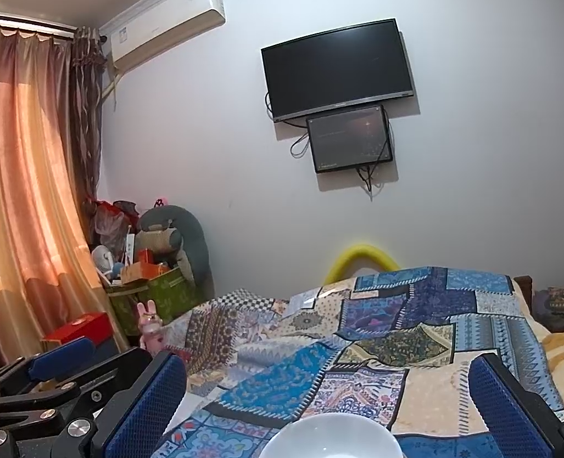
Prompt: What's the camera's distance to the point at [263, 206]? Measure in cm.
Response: Maybe 190.3 centimetres.

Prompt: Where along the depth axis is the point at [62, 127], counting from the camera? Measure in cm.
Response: About 184.2 centimetres from the camera.

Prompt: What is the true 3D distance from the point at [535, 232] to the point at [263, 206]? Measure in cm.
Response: About 151.4 centimetres.

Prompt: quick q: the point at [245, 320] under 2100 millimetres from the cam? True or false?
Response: True.

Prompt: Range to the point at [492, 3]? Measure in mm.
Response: It's about 1287 millimetres away.

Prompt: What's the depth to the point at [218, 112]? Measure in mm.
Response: Approximately 1902 millimetres.

